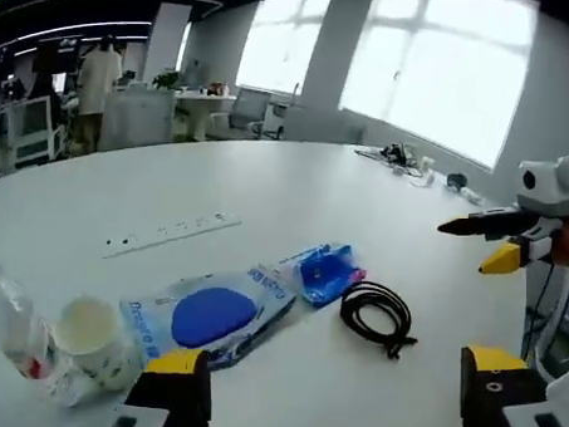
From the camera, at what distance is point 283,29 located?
322.8cm

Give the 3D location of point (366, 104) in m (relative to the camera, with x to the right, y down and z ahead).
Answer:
(0.796, -1.143, 2.491)

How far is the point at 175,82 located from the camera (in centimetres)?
303.0

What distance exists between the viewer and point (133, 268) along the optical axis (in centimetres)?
35.5

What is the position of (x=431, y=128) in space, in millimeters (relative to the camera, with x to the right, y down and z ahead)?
(1275, -798, 2030)

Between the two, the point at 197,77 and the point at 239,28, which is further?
the point at 197,77

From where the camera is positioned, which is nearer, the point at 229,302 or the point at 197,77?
the point at 229,302

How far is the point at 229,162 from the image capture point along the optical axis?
0.843 meters

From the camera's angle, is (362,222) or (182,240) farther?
(362,222)

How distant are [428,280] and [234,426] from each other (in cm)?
43.3

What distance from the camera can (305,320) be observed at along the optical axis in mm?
330

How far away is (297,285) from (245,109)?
2922 millimetres

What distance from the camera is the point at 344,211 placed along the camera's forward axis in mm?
669

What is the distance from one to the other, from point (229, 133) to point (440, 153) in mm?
2241

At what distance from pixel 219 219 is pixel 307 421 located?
1.313ft

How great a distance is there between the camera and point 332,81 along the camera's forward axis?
8.913 ft

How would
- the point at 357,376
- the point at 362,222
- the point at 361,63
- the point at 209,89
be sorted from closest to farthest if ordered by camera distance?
1. the point at 357,376
2. the point at 362,222
3. the point at 361,63
4. the point at 209,89

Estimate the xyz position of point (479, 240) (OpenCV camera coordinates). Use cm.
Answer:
(63.3, 7.9, 69.5)

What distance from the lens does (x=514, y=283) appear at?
484mm

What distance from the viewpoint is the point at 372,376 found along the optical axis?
0.257 meters

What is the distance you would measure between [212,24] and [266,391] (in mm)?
6347

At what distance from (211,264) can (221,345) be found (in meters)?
0.160

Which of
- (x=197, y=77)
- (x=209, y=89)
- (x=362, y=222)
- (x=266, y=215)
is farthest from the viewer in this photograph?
(x=197, y=77)
